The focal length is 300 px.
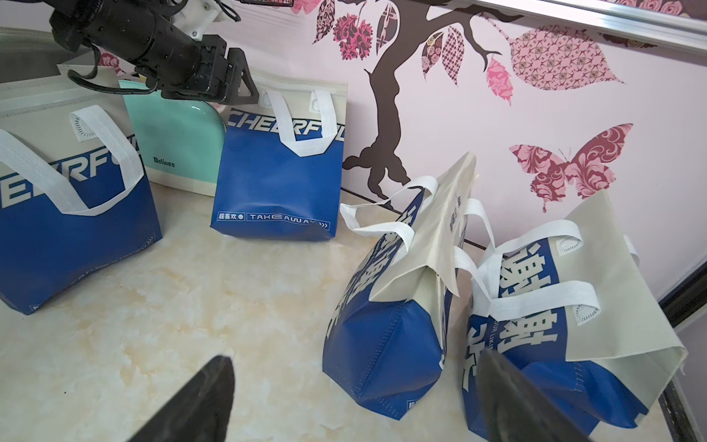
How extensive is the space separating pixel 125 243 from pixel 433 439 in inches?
19.73

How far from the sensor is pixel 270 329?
17.94 inches

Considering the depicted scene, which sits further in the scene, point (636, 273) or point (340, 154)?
point (340, 154)

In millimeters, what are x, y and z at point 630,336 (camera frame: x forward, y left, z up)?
(249, -222, -85)

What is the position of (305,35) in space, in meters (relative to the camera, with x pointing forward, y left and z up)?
(0.612, 0.102, 0.363)

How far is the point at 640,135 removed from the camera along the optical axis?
48.2cm

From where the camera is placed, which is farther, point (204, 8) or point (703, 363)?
point (703, 363)

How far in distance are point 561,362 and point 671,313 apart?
0.49 metres

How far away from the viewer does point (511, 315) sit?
1.148ft

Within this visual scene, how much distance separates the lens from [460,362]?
0.46 meters

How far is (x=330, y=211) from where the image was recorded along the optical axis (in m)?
0.49

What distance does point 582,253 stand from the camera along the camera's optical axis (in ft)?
1.11

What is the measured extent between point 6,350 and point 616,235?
0.71 m

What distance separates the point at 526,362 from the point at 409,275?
0.16 meters

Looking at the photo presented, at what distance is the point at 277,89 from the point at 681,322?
81.6 cm

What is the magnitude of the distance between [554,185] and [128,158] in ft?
2.27

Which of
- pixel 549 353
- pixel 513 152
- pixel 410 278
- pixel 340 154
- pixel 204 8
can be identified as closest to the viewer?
pixel 410 278

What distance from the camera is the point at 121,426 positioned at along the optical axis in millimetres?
351

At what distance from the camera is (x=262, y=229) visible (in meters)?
0.49

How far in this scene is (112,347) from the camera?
1.330 feet

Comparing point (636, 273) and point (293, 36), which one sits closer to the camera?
point (636, 273)

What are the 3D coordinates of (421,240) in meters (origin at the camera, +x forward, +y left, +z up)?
(0.273, -0.061, -0.015)

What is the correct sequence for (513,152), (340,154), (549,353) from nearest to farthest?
(549,353) → (340,154) → (513,152)
